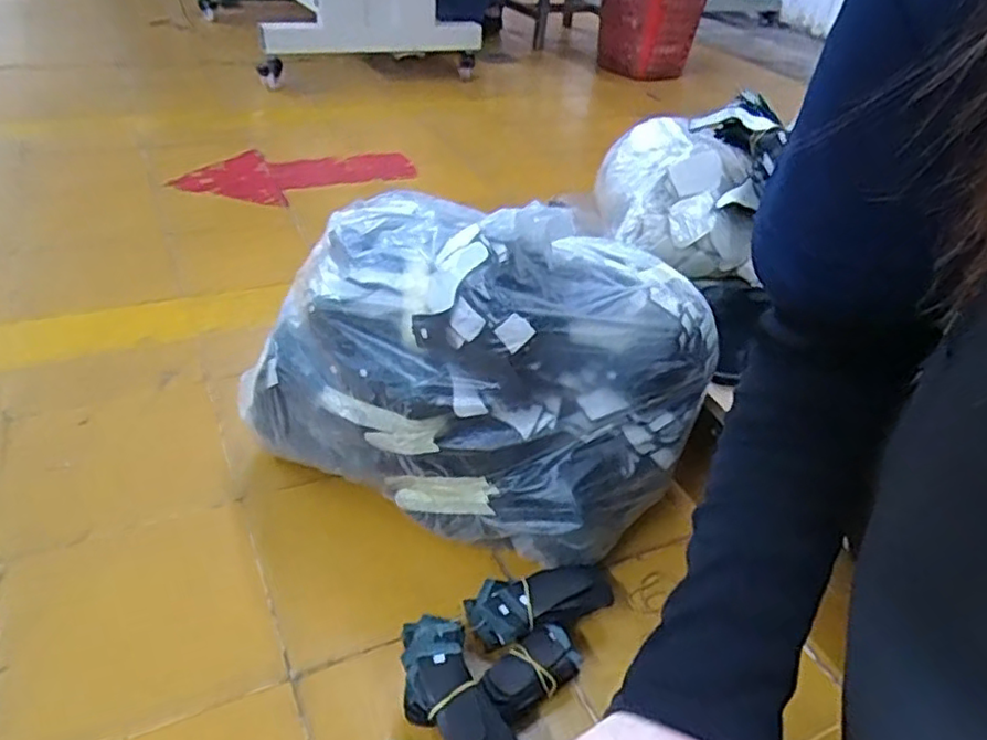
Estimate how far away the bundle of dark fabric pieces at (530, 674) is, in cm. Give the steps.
Opposite edges: (493, 704), (571, 637)
True size ≈ 8.0 cm
Size in pixels = √((571 - 493)² + (704 - 637)²) = 103 px
Focal length ≈ 720 px
Distance from the camera = focal length · true size / size in pixels = 720 · 8.0 / 103 = 55.9 cm
